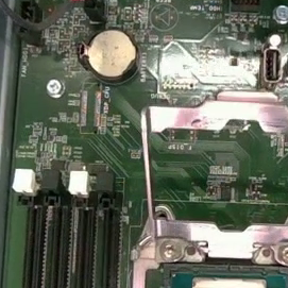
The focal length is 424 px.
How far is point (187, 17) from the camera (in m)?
0.18
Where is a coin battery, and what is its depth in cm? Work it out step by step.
Position in the image: (114, 54)
Endpoints: (95, 34), (127, 81)
Size in the image = sqrt((127 - 95)**2 + (81 - 34)**2) = 57 px
True size ~ 2.3 cm
Depth = focal length * true size / size in the image = 424 * 2.3 / 57 = 17.1 cm
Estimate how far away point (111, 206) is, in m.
0.16
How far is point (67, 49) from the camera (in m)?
0.18
